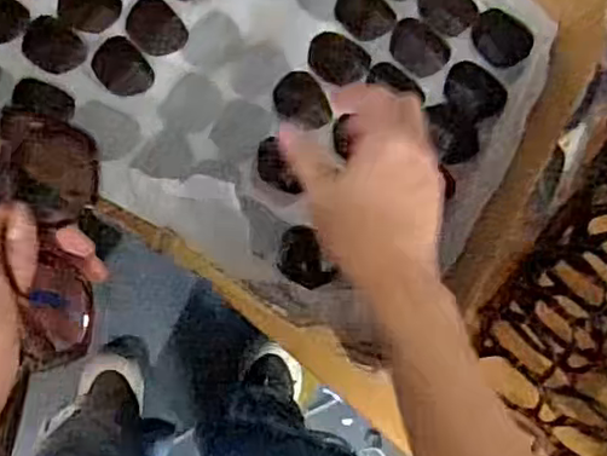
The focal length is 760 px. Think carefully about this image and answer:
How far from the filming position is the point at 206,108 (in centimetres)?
58.6

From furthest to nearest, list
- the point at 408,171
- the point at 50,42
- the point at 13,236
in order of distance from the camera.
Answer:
1. the point at 50,42
2. the point at 408,171
3. the point at 13,236

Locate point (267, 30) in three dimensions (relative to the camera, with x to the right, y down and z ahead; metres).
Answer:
(-0.029, -0.156, 0.595)

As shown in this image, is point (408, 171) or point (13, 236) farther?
point (408, 171)

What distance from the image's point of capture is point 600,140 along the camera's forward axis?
2.086 ft

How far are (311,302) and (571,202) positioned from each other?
0.222m

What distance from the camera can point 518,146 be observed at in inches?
23.11

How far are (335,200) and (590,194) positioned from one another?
26.6 cm

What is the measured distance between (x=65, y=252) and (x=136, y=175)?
140mm

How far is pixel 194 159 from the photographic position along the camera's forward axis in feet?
1.918

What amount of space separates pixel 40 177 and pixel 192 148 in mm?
233

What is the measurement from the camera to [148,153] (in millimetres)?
579

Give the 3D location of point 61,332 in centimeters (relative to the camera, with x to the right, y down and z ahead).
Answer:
(-12.5, 5.3, 38.3)

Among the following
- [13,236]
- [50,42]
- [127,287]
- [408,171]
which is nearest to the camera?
[13,236]

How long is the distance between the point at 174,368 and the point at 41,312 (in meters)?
0.985

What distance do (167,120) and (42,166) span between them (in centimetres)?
23.1

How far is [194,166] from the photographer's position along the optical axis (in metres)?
0.585

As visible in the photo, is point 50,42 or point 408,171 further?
point 50,42

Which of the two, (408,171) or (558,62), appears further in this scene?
(558,62)

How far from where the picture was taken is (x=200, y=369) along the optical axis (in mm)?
1331

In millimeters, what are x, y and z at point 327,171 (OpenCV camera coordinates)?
(13, -34, 452)

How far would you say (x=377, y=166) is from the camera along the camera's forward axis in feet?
1.450

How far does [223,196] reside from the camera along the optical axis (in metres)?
0.523
